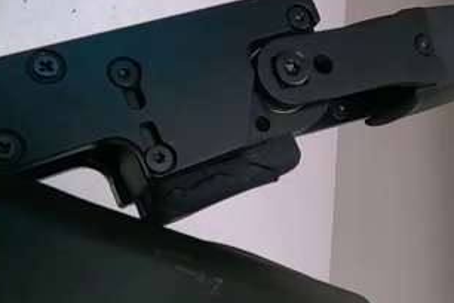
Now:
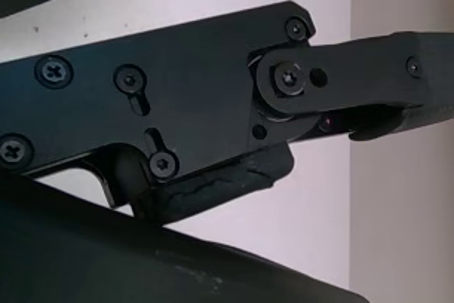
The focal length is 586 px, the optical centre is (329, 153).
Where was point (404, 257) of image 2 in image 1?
[388, 260]
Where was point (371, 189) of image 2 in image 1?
[359, 191]
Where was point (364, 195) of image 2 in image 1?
[352, 197]
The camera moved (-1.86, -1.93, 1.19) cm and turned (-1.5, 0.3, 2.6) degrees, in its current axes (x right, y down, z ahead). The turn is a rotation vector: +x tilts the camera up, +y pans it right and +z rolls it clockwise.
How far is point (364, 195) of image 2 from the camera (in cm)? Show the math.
Same point in image 1: (352, 197)
Lens distortion: small
Corrected for the turn = (352, 197) rotated by (1.5, -0.3, -2.6) degrees = (351, 181)
Disparity in y = 181 − 195 = -14 px
Pixels from centre = 181 − 153 = 28 px
Depth = (focal length × move down − pixels from centre × move ahead) ÷ disparity = (586 × (-1.93) − 28 × 1.19) ÷ (-14) = (-1130.98 − 33.32) ÷ (-14) = -1164.3 ÷ (-14) = 83.2 cm
